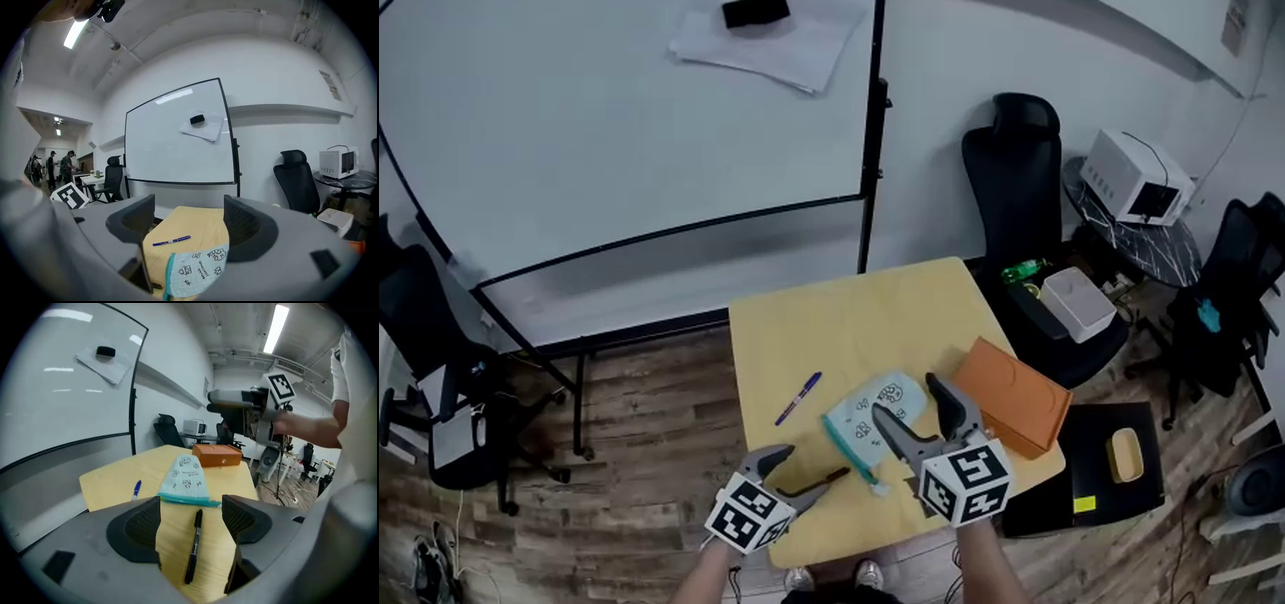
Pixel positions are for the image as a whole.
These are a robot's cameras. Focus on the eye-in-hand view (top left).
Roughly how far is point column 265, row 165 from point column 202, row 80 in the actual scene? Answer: 1128 millimetres
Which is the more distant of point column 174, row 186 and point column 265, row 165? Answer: point column 174, row 186
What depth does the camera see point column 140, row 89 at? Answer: 1169 millimetres
